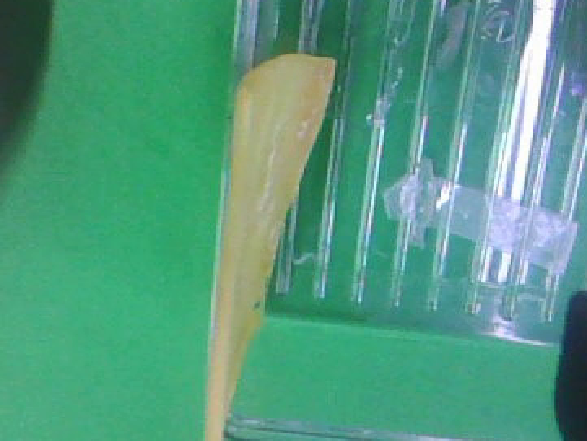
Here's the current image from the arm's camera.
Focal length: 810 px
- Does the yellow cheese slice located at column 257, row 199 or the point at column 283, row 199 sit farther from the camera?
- The point at column 283, row 199
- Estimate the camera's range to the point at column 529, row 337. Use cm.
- 25.0 cm
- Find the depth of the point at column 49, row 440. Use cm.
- 28.1 cm
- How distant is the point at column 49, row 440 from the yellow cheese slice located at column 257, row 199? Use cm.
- 14.7 cm
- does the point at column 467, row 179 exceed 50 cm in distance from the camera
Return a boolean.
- False
